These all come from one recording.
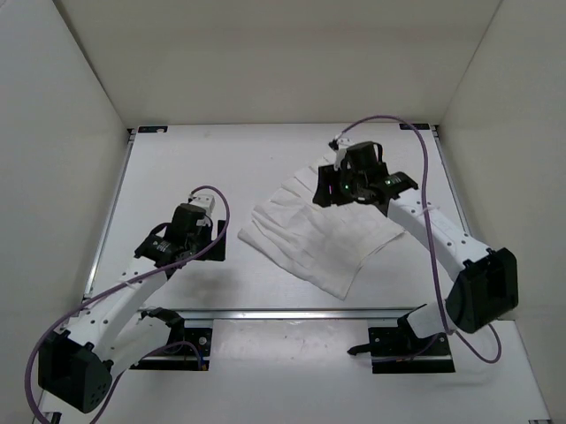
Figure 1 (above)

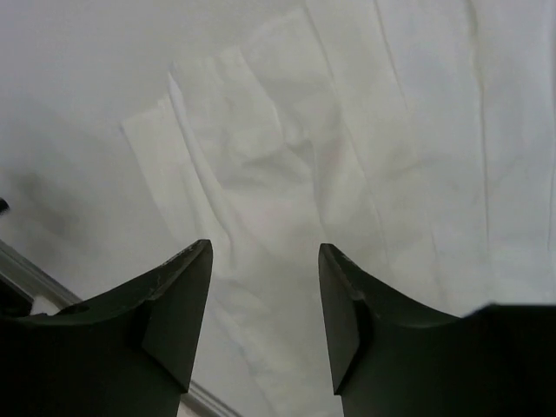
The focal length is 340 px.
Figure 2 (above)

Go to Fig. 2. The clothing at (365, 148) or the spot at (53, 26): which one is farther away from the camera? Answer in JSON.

{"result": "spot at (53, 26)"}

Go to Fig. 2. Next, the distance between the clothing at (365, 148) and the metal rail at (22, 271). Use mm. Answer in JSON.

{"result_mm": 483}

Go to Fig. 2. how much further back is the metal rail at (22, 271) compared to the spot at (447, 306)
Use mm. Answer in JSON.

{"result_mm": 173}

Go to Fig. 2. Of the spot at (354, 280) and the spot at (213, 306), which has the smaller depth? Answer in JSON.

{"result": "spot at (354, 280)"}

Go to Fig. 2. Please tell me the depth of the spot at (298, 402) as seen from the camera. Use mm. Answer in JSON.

{"result_mm": 346}

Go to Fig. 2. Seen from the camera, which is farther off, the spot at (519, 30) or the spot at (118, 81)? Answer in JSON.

{"result": "spot at (118, 81)"}

